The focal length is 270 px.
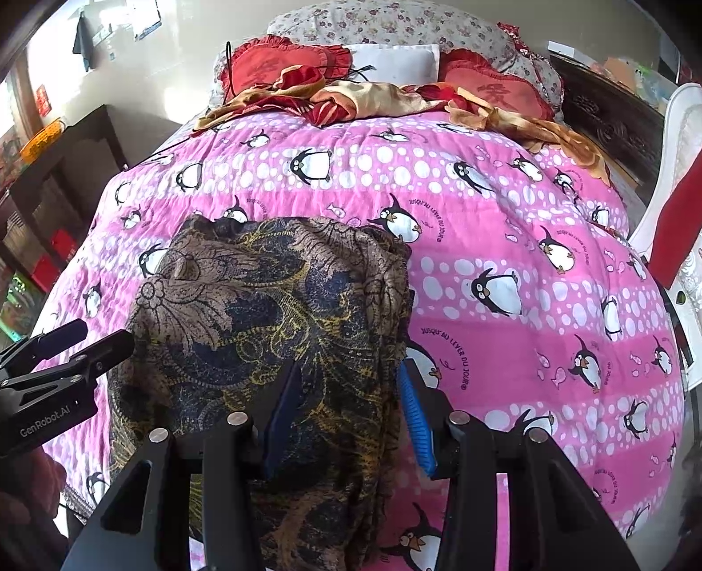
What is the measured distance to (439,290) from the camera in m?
0.224

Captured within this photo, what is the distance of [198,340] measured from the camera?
0.163m

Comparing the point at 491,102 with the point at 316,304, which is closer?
the point at 316,304

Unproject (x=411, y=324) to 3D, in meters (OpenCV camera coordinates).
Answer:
(0.047, 0.030, 0.208)

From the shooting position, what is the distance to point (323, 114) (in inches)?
13.99

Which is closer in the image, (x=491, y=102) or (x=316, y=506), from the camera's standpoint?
(x=316, y=506)

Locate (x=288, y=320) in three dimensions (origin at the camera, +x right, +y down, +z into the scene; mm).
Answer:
(-40, 22, 171)

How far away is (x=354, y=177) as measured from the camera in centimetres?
28.7

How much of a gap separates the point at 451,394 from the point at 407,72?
0.821 m

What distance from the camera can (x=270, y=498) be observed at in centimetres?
10.1

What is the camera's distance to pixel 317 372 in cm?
14.7

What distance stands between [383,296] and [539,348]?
15.7 cm

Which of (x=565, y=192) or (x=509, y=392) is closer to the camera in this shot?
(x=509, y=392)

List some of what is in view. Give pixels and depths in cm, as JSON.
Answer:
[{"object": "dark floral-patterned garment", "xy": [278, 318], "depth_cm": 17.4}]

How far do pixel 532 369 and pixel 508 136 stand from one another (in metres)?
0.463

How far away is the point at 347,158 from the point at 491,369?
10.33 inches

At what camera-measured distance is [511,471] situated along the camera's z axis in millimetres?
60

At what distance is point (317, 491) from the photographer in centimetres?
10.6
